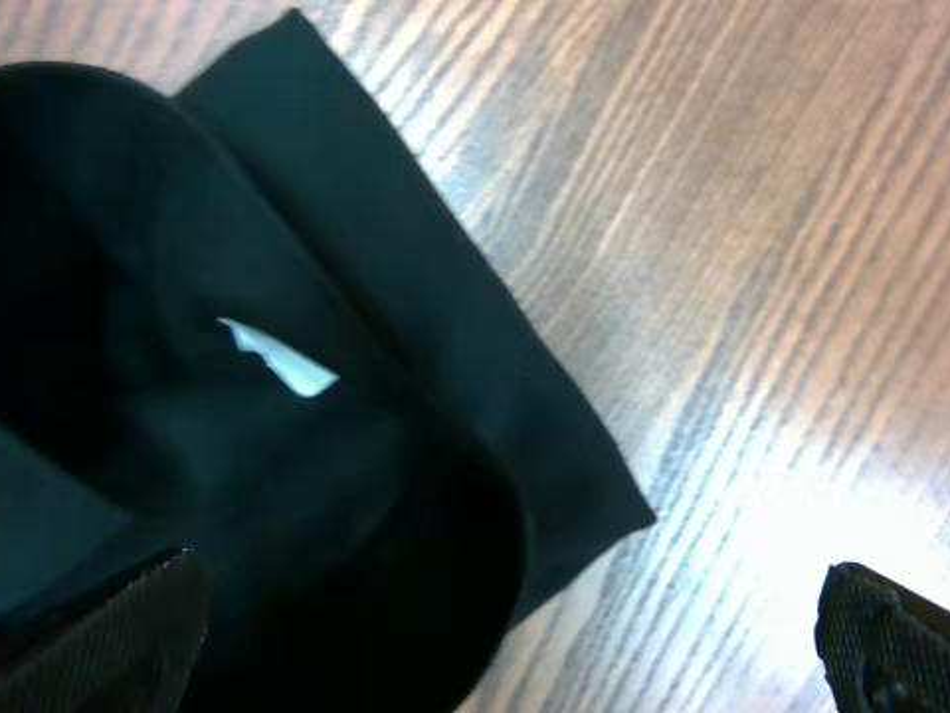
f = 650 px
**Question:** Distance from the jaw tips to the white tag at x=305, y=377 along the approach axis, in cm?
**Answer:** 11.4cm

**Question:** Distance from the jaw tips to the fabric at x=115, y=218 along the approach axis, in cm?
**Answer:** 10.6cm

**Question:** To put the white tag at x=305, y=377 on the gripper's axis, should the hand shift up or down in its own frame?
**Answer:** down

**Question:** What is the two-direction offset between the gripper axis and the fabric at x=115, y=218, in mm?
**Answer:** 112mm left; 29mm up

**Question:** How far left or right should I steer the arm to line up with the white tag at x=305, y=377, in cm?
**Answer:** 6.8cm left

